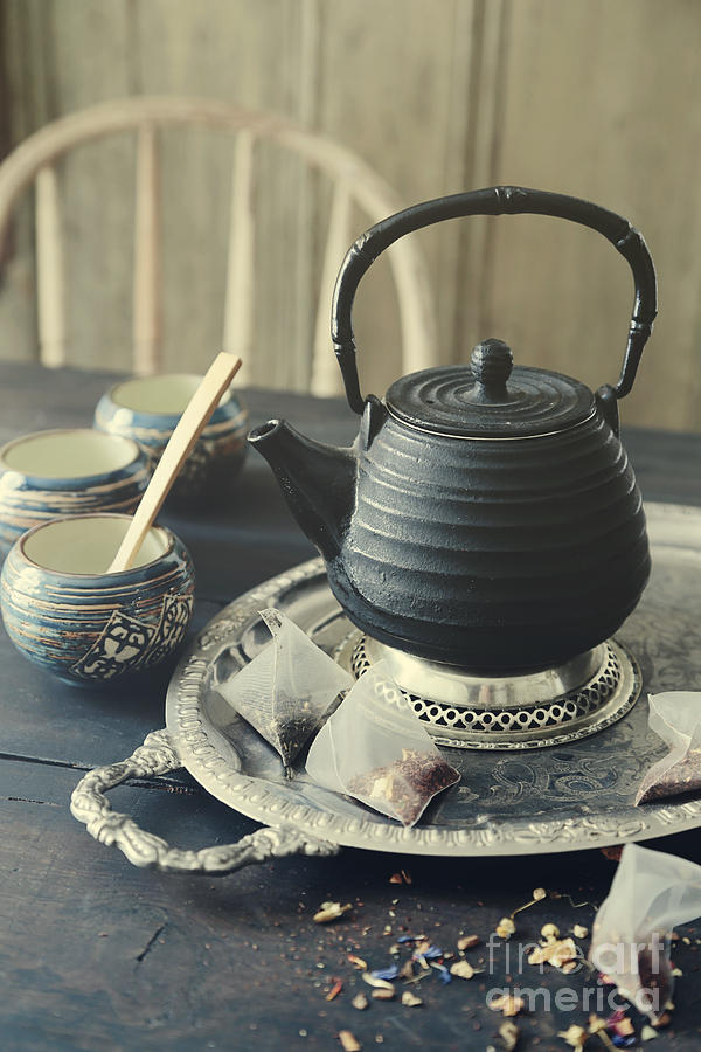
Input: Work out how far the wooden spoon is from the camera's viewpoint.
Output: 736 mm
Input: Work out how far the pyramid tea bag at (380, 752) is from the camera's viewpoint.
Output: 640 mm
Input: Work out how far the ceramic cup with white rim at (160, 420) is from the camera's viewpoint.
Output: 870 mm
